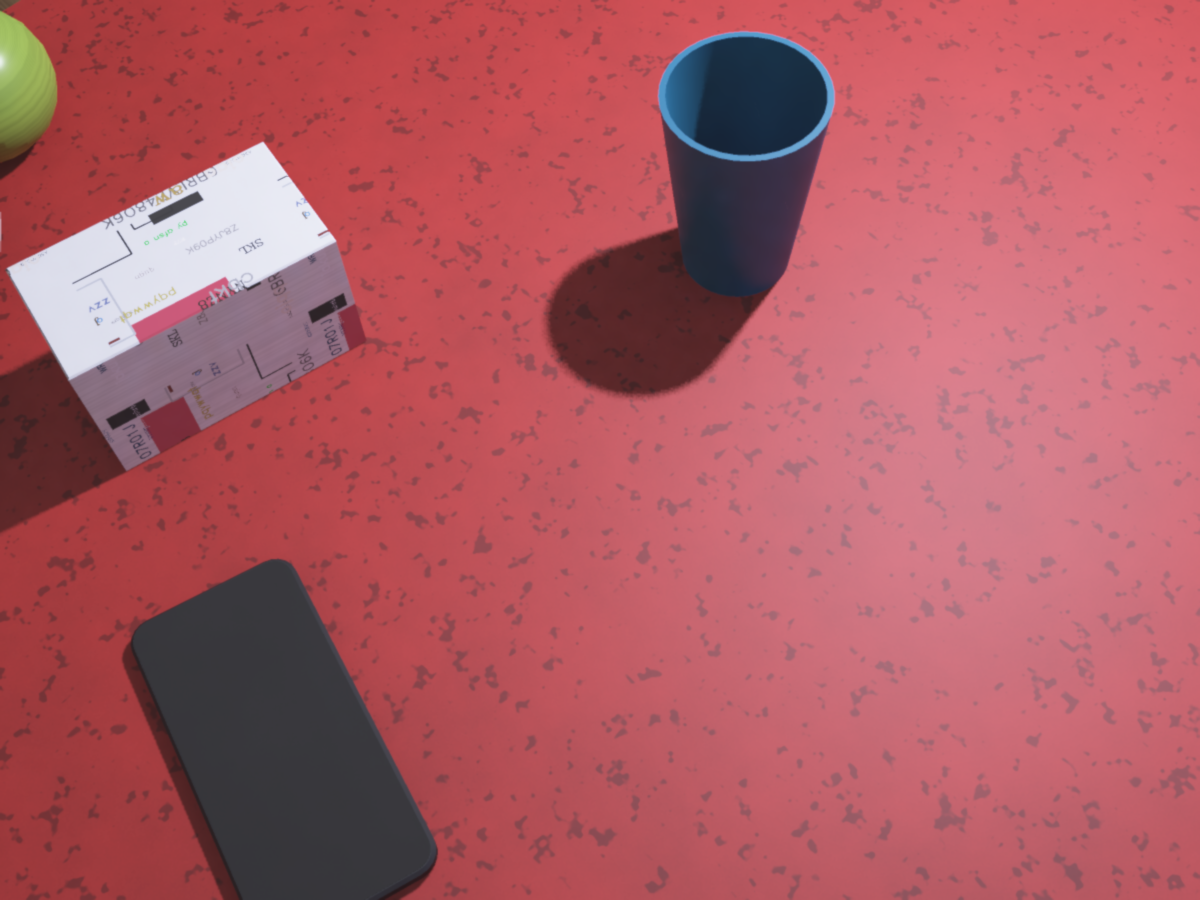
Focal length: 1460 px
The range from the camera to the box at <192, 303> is 62.6 centimeters.
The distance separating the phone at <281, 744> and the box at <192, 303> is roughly 19.1 centimeters.
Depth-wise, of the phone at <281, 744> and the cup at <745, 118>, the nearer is the phone.
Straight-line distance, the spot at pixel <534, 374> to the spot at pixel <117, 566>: 20.8 centimeters.
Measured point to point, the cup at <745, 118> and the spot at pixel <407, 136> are 19.2 centimeters apart.
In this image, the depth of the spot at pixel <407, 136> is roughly 77.5 centimeters.
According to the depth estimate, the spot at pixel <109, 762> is 60.4 centimeters from the camera.
